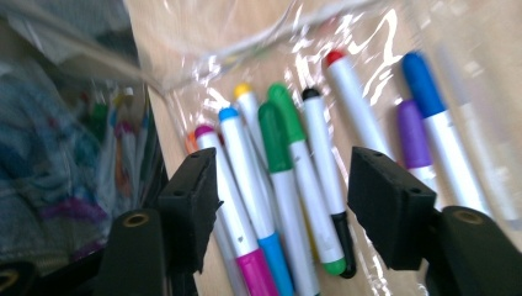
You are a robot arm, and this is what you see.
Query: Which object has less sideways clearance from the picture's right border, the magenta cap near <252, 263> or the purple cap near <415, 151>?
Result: The purple cap
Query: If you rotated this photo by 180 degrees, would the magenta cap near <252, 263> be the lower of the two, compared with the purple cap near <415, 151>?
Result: No
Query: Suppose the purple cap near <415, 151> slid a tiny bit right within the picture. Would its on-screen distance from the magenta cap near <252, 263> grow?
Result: Yes
